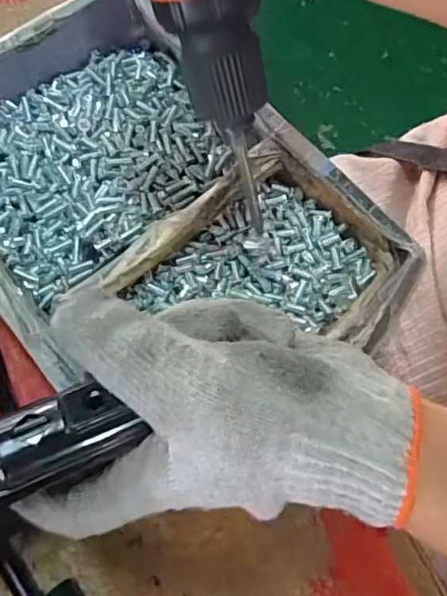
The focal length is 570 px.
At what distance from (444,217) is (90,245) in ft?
0.752

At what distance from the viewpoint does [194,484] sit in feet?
0.677

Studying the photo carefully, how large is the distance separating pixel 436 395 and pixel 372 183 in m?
0.167

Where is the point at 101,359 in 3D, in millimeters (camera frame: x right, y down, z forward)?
(-42, 20, 203)

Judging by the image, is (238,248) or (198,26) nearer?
(198,26)

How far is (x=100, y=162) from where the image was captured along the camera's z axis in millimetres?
334

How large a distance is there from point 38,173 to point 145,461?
7.54 inches

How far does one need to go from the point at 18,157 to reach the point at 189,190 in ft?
0.334

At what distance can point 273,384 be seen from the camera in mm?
198

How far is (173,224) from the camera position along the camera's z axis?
29.5cm

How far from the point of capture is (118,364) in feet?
0.663

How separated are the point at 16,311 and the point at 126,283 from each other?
2.07 inches

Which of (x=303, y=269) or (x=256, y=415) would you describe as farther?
(x=303, y=269)

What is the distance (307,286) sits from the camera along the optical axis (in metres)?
0.304

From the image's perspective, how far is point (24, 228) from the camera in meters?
0.324

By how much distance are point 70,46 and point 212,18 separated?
206 millimetres

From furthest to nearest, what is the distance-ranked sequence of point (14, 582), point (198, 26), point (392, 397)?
point (14, 582)
point (392, 397)
point (198, 26)

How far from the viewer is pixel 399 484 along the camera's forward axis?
0.667 feet

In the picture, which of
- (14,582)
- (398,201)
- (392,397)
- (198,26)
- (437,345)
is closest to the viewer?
(198,26)

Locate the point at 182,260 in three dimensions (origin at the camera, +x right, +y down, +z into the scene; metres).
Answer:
(-0.022, -0.021, 0.306)

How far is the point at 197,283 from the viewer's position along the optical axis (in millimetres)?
305

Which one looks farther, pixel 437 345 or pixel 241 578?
pixel 437 345

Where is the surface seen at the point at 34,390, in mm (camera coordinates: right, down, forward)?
(-102, 48, 323)
